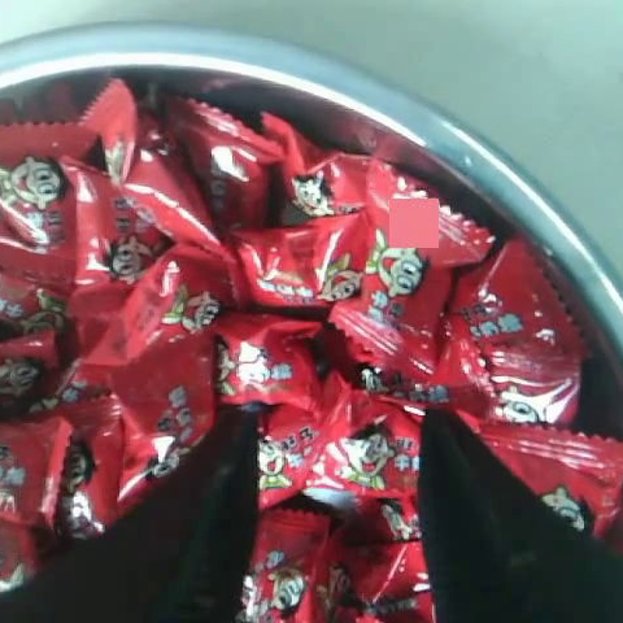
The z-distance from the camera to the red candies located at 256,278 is 15.6 cm.
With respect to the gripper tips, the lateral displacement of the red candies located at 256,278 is 2.0 cm left.
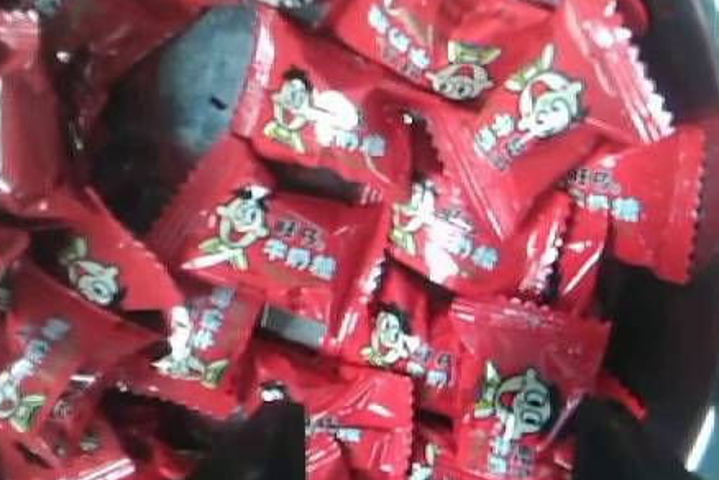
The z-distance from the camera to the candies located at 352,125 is 15.0 cm.
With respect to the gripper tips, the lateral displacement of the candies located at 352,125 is 1.6 cm left.
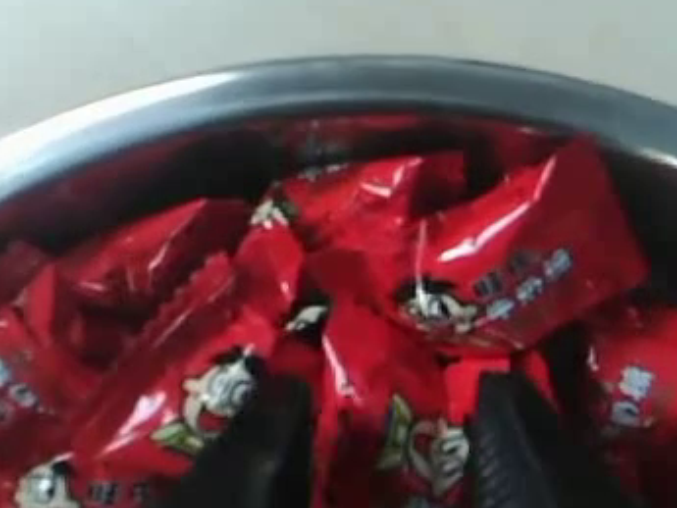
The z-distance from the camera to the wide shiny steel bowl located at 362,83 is 13.4 cm.
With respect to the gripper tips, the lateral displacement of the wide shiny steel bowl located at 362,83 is 0.4 cm left.
